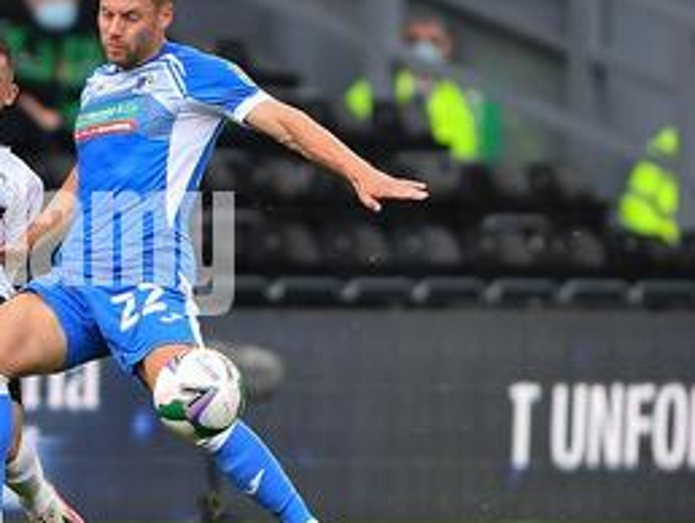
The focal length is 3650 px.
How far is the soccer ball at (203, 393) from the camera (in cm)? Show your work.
Endpoints: (197, 347), (197, 440)
True size ~ 30.0 cm
Size in pixels = 440 - 347 = 93 px
Depth = focal length * true size / size in pixels = 3650 * 30.0 / 93 = 1177.4 cm
